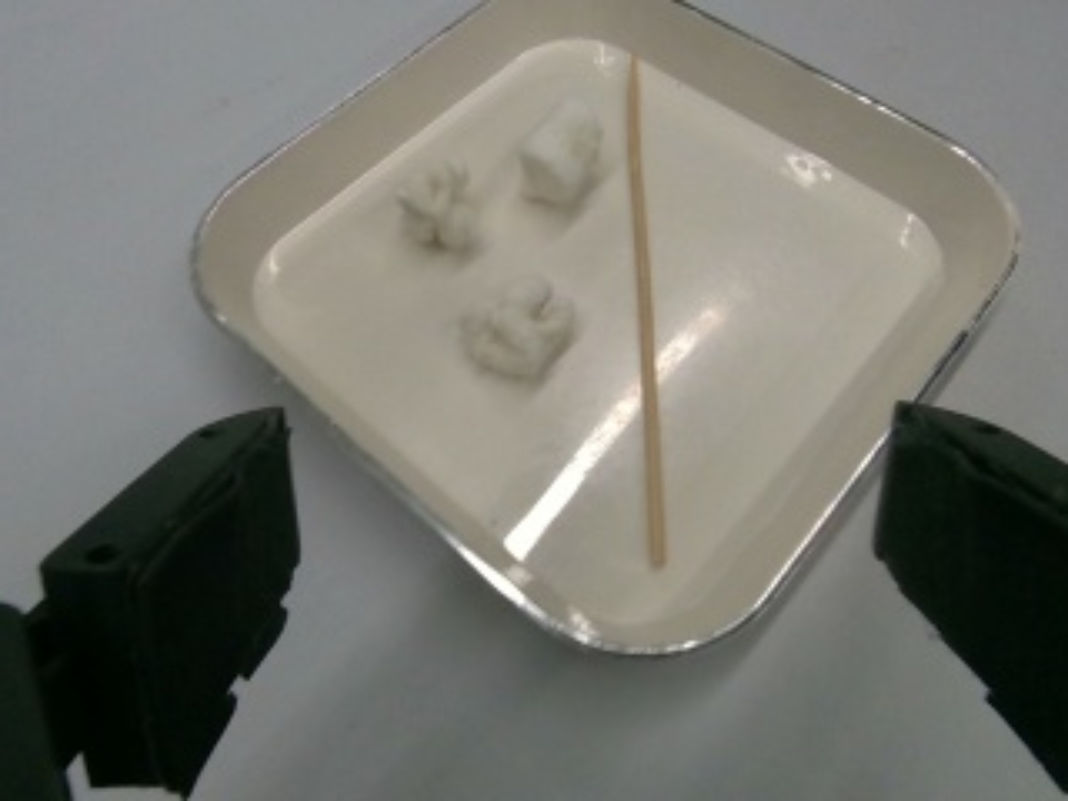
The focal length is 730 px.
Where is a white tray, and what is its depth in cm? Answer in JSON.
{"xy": [832, 225], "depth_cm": 18.4}
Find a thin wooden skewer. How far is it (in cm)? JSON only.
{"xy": [635, 111], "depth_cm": 20.3}
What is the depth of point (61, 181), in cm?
20.1
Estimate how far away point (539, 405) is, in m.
0.16
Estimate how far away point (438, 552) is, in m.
0.15
